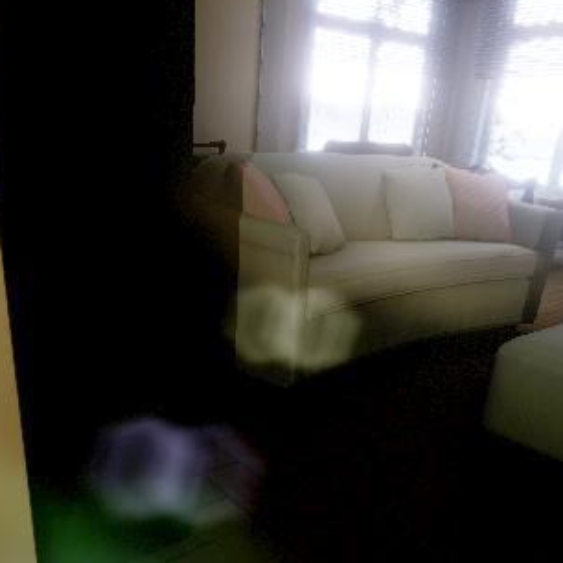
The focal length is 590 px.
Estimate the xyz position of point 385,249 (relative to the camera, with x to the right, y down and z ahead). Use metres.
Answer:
(0.49, -0.12, 2.95)

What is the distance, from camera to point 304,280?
7.07 ft

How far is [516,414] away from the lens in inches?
76.8

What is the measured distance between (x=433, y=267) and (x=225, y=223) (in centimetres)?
106

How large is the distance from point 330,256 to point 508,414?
3.42 feet

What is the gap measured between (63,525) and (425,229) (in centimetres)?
256

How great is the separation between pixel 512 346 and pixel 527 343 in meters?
0.04

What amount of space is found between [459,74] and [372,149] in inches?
64.0

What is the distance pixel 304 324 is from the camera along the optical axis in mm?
2246

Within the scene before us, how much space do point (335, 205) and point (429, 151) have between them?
4938 millimetres

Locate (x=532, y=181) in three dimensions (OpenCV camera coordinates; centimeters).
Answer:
(178, -66, 456)

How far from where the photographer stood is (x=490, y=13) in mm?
6988

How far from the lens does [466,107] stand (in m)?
7.53

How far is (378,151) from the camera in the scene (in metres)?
6.88

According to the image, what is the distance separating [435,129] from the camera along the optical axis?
7.58m

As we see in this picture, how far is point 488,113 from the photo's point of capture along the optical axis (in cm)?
734

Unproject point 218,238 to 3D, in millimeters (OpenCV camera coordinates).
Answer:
(-253, -147, 2331)

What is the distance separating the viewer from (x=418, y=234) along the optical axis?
10.6ft
